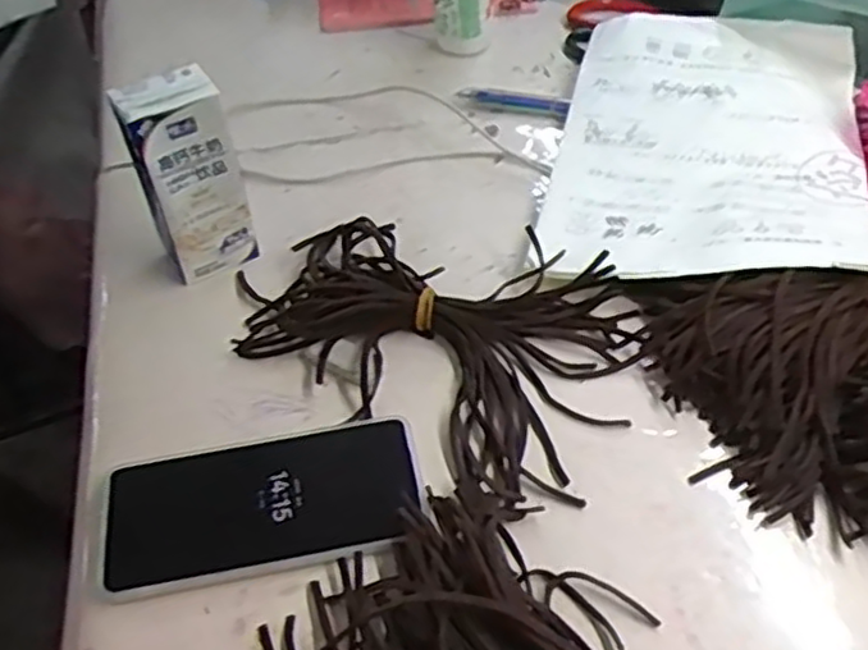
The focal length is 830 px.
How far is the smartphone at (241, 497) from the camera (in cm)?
43.5
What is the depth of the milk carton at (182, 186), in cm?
52.2
